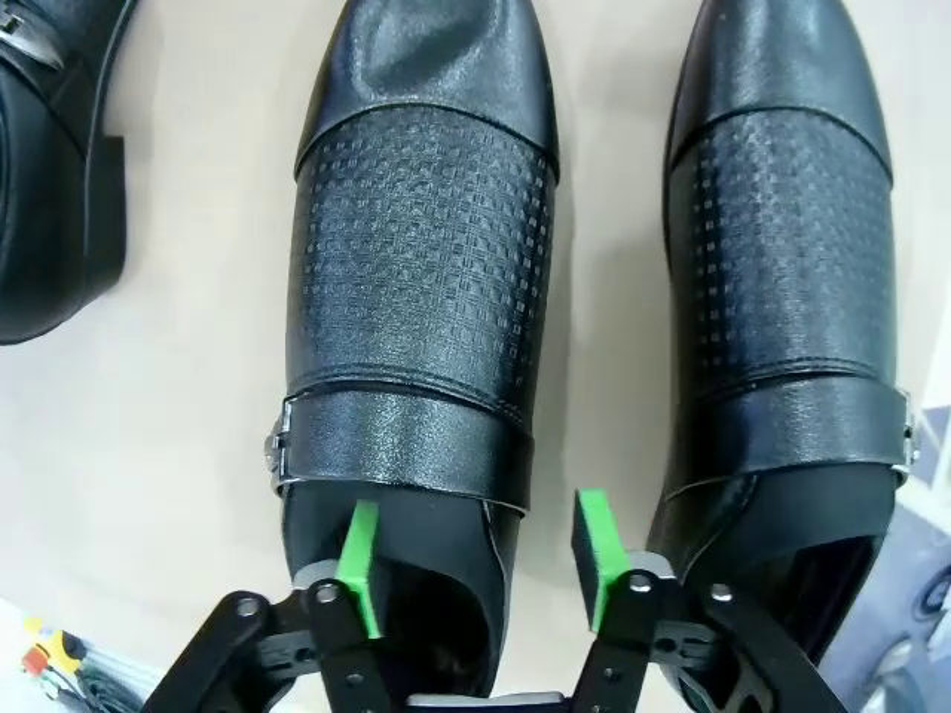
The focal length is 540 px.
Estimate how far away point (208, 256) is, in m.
0.199
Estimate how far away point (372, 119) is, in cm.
13.4
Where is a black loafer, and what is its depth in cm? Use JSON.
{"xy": [791, 446], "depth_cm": 11.0}
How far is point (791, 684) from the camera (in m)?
0.068
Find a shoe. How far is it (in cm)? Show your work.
Position in the image: (427, 170)
Endpoints: (287, 332), (538, 353)
Span in pixels = √((538 - 287)² + (353 - 332)²) = 252 px
Physical span ≈ 6.8 cm
Distance = focal length × physical span / span in pixels = 540 × 6.8 / 252 = 14.6 cm
